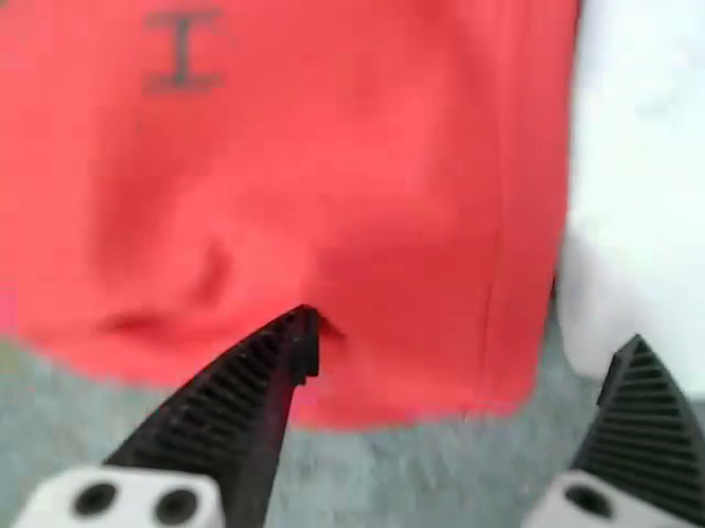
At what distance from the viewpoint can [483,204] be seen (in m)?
0.14

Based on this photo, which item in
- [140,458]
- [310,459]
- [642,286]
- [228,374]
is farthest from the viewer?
[310,459]

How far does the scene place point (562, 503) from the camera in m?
0.07

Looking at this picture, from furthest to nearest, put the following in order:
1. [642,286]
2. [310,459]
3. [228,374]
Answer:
[310,459] → [642,286] → [228,374]

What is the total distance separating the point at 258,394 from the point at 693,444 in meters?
0.08

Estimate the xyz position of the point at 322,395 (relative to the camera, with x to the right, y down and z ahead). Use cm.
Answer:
(-0.7, 4.4, 16.0)

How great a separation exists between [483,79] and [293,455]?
13.5 centimetres

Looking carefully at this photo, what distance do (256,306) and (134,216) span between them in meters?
0.04

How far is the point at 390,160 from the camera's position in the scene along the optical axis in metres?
0.14

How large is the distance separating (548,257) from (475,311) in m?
0.03

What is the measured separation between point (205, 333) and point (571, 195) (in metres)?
0.11

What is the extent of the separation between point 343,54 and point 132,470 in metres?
0.11

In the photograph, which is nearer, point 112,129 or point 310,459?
point 112,129

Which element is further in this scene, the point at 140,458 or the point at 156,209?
the point at 156,209

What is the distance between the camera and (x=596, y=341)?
0.452 feet

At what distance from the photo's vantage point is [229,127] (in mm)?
137

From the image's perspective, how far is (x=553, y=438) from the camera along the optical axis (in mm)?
170

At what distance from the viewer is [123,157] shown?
13.8 centimetres

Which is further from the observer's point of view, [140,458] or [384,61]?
[384,61]

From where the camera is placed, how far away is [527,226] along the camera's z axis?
0.14 meters

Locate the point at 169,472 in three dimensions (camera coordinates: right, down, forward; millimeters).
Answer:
(-28, 34, 79)

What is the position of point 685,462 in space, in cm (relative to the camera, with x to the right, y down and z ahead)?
(5.5, 3.3, 8.1)

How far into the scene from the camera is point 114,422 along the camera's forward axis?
173mm
